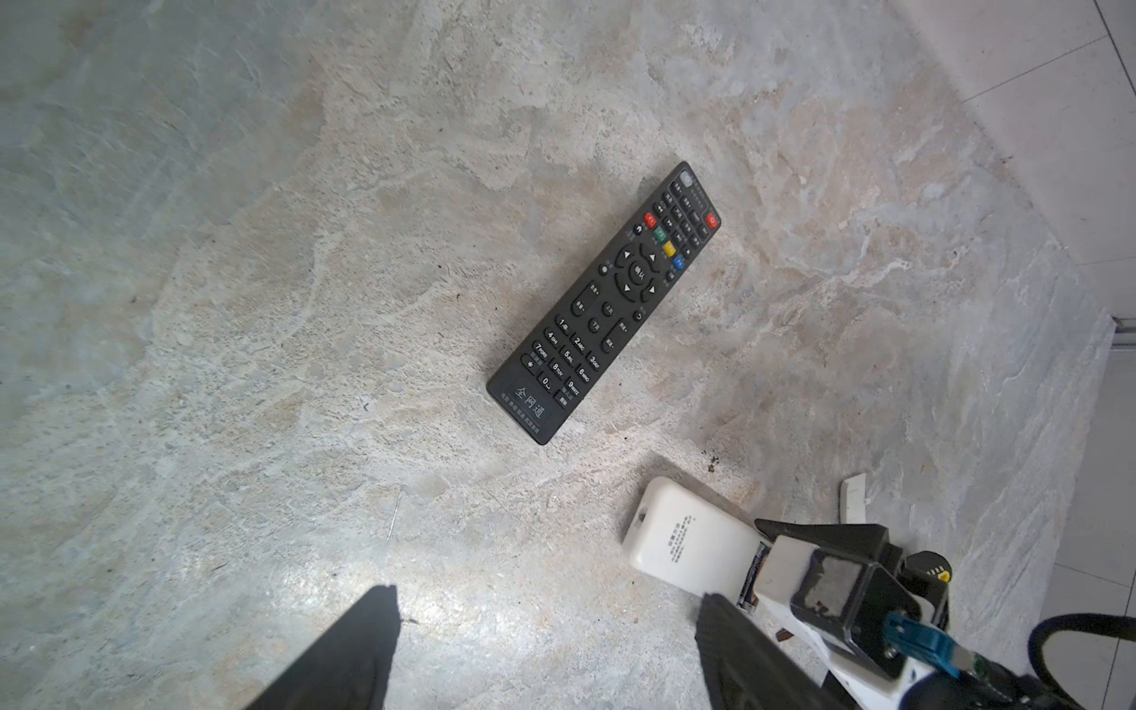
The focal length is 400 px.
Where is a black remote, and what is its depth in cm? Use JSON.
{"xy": [554, 368], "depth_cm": 20.8}
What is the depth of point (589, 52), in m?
0.227
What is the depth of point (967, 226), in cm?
38.3
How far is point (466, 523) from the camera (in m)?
0.217
